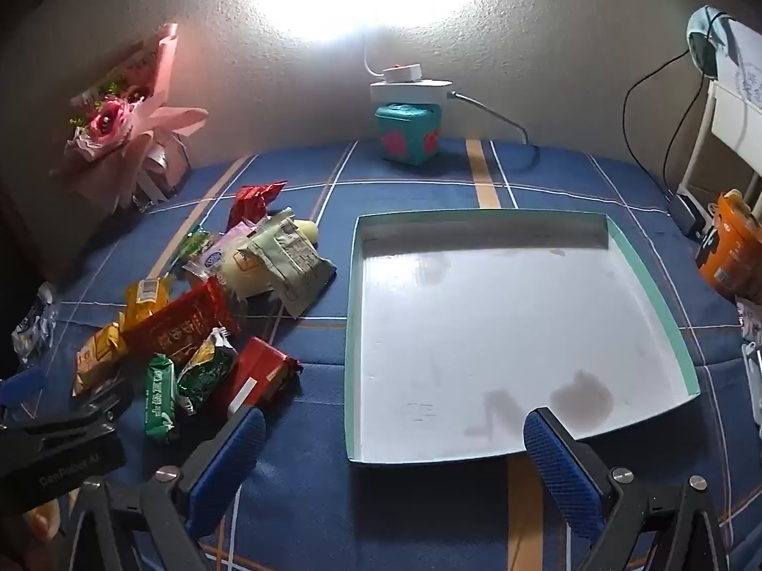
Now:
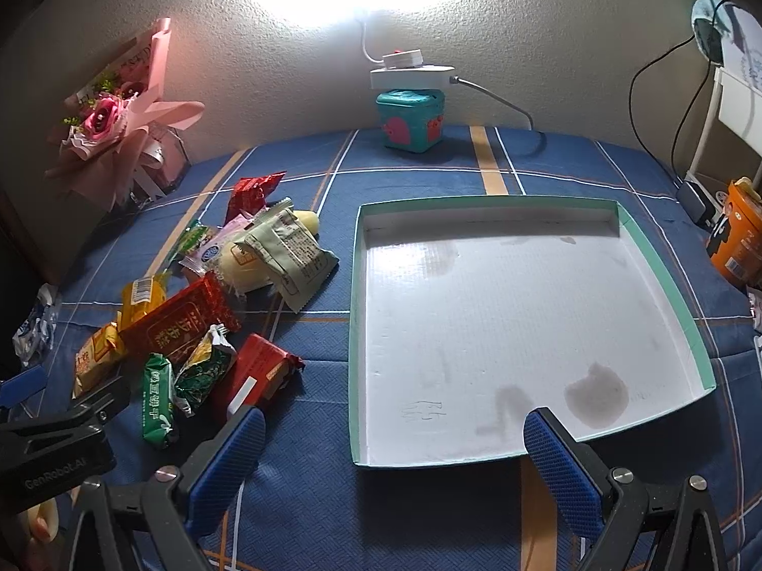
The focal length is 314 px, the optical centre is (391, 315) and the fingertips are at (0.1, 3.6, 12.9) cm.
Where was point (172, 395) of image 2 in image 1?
[175, 394]
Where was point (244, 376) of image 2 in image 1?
[245, 377]
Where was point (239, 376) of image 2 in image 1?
[240, 377]
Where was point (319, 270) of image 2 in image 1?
[318, 278]
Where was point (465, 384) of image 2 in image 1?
[455, 388]
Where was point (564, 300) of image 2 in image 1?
[552, 310]
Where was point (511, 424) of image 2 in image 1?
[499, 426]
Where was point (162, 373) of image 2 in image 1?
[165, 373]
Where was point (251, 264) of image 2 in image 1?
[253, 270]
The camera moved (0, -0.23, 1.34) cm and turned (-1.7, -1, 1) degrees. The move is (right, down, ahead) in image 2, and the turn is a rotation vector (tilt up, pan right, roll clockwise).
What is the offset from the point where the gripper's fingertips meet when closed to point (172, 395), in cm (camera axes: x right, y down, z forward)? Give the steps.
In image 1: (175, 394)
Lens distortion: noticeable, but triangulation still works here
With the camera's turn undone = (175, 394) rotated by (1.7, 1, -1) degrees = (186, 387)
Parallax in x = 186 - 172 = 14 px
Pixels from centre = 186 - 391 = -205 px
Depth = (focal length * move right - pixels from centre * move ahead) / parallax = (314 * 0 - (-205) * 1.34) / 14 = (0 - (-274.7)) / 14 = 274.7 / 14 = 19.6 cm
Right of the camera: about -17.1 cm
Down from the camera: about 6.3 cm
From the fingertips = (right, down, depth) - fingertips = (-17.1, 6.3, 19.6) - (0.1, 3.6, 12.9) = (-17.2, 2.7, 6.7) cm
If I closed now, would that point be between the fingertips? no
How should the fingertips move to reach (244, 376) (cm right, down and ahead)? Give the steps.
In image 1: (245, 377)
Lens distortion: small
With the camera's turn undone = (245, 377) rotated by (1.7, 1, -1) degrees = (253, 369)
Parallax in x = 253 - 244 = 9 px, too small to triangulate
Depth: about 20.7 cm
Right of the camera: about -10.7 cm
Down from the camera: about 4.4 cm
From the fingertips = (right, down, depth) - fingertips = (-10.7, 4.4, 20.7) - (0.1, 3.6, 12.9) = (-10.8, 0.8, 7.8) cm
If I closed now, would that point be between the fingertips? no
